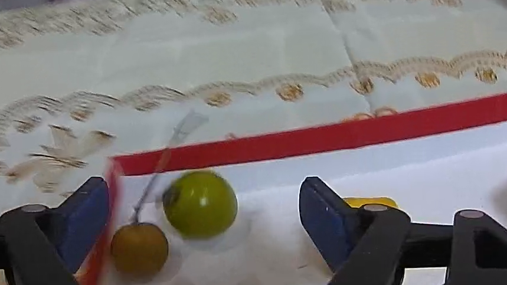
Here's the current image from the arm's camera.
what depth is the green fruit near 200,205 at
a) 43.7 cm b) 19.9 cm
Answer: b
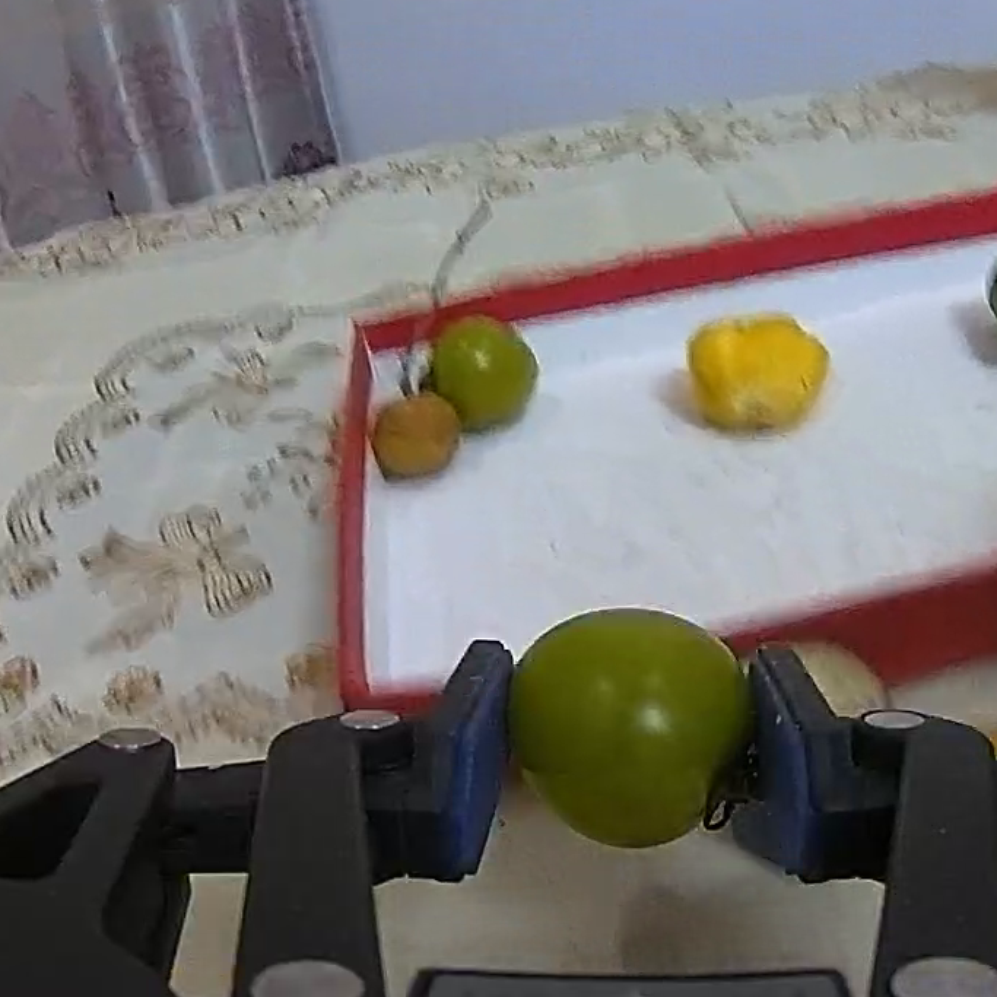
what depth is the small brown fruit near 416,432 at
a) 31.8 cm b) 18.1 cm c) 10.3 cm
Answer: a
